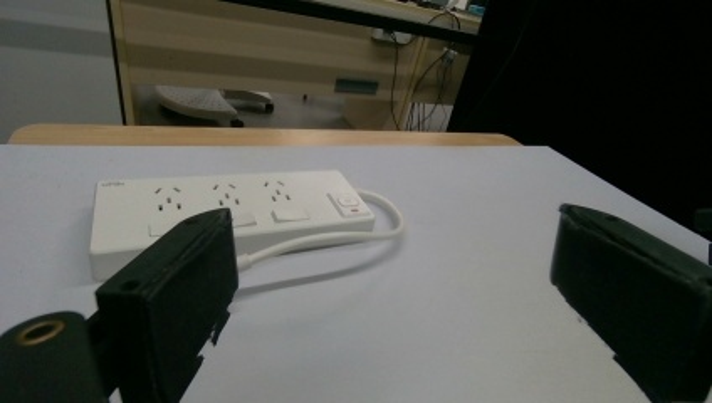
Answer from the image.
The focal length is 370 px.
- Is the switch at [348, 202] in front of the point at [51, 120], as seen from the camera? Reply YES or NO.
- YES
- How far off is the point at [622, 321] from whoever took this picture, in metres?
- The point at [622, 321] sits about 0.073 metres away.
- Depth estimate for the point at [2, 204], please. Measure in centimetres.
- Depth: 27.9 centimetres.
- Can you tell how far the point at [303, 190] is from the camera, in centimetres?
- 34.0 centimetres or so.
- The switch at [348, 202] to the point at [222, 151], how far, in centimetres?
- Best guess: 17.5 centimetres.
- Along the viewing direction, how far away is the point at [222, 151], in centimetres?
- 41.5 centimetres, roughly.
